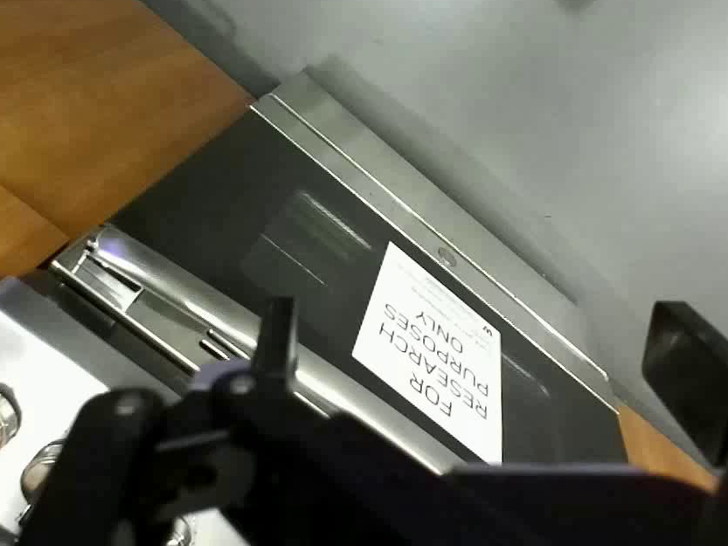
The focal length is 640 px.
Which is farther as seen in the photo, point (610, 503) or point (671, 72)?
point (671, 72)

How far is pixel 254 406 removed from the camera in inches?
4.29

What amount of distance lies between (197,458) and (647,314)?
1253 millimetres

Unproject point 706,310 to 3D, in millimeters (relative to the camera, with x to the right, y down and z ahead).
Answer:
(637, 70, 1202)

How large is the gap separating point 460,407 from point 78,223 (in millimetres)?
451

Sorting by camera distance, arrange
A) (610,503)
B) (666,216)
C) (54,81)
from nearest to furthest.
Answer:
(610,503) < (54,81) < (666,216)

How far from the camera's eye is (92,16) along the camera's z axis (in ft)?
3.05

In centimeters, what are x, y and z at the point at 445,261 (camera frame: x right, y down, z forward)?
(12.3, -1.8, 97.4)

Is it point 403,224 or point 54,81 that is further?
point 403,224

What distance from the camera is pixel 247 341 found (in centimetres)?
51.8

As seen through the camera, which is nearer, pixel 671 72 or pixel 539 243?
pixel 671 72

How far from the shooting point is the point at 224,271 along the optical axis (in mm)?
613

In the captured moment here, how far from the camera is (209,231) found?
643 mm

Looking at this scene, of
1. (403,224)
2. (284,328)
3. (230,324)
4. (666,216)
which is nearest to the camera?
(284,328)

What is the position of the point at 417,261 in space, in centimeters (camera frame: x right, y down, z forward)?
(7.6, -1.6, 91.4)

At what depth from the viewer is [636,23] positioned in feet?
3.19

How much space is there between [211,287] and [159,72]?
547 mm

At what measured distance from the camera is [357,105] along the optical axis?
44.37 inches

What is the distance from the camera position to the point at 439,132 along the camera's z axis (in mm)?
1126

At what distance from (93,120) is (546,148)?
72.5cm

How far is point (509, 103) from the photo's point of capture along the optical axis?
107.6cm

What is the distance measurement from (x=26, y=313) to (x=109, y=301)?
0.09m

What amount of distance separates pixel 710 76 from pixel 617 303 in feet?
1.42
